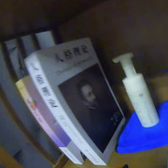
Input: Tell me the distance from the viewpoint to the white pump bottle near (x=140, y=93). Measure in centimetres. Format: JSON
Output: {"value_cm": 28}
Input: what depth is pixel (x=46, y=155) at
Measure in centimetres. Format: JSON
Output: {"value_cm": 35}
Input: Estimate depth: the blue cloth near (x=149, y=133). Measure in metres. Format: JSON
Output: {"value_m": 0.26}
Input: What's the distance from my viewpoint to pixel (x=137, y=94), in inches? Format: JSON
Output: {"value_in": 11}
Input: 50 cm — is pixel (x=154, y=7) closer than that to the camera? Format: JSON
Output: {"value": true}
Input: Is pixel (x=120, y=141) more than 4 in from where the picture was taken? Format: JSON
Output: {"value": true}
